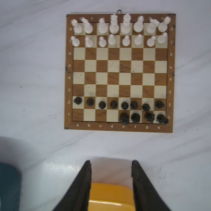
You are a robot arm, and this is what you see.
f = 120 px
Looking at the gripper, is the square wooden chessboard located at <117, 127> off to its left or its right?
Easy: right.

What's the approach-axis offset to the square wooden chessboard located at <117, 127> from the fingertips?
Roughly 5.7 in ahead of the tips.

